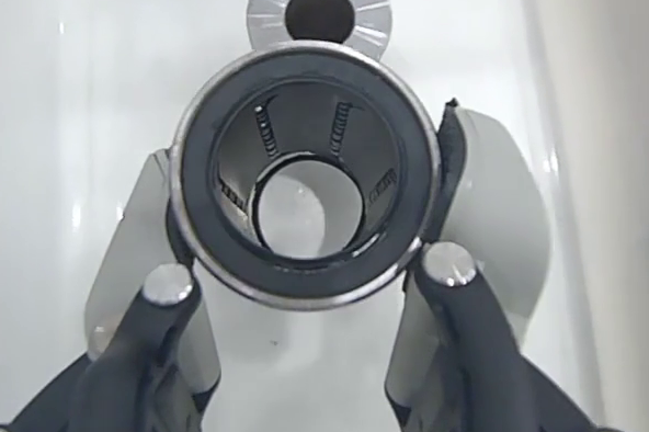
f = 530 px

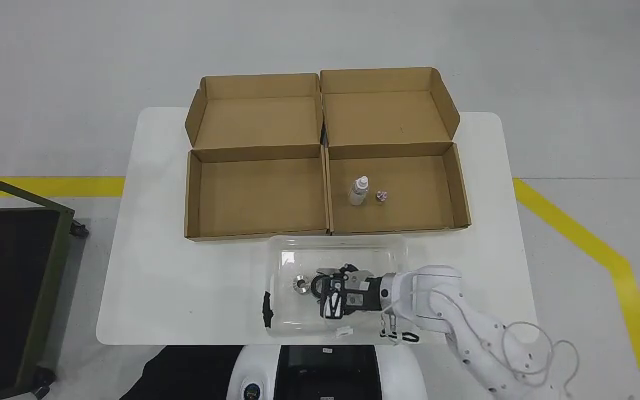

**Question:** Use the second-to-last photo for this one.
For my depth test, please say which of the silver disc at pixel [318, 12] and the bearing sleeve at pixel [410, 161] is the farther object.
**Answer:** The silver disc

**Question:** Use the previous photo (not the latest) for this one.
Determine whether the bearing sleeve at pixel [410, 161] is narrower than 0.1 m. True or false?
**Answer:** True

